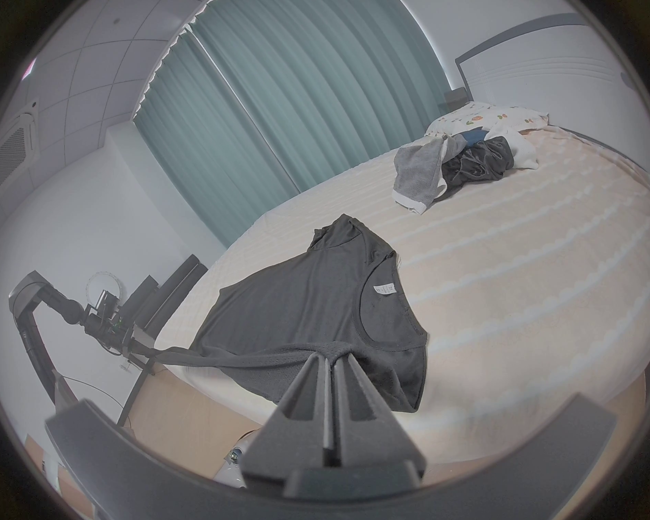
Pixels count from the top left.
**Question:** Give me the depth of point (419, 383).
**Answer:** The depth is 0.146 metres.

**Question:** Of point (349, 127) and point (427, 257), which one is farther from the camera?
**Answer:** Point (349, 127).

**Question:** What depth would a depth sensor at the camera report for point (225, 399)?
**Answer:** It's about 0.270 metres away.

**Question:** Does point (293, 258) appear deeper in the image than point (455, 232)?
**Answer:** Yes.

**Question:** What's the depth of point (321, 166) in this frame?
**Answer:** 1.541 metres.

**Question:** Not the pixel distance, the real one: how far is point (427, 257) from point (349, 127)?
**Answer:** roughly 1.444 metres

